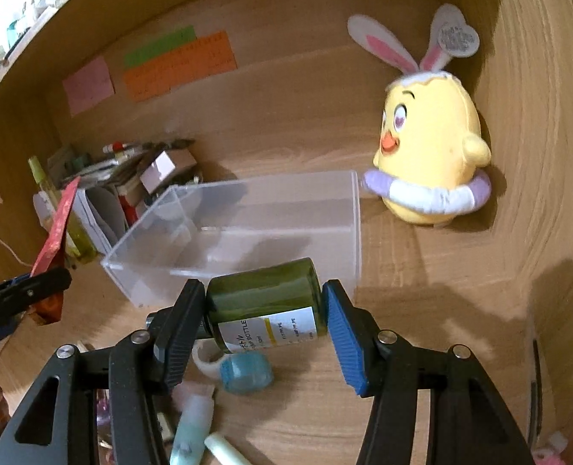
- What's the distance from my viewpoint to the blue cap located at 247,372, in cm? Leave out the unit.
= 16.9
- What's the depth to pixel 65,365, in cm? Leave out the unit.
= 4.9
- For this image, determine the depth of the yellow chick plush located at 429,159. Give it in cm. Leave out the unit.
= 22.6
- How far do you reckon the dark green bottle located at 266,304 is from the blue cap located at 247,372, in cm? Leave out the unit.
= 9.7
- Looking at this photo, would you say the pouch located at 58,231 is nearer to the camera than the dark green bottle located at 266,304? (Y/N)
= N.
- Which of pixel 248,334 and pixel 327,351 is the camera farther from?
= pixel 327,351
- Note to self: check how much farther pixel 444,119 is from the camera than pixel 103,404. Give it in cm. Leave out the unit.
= 8.7
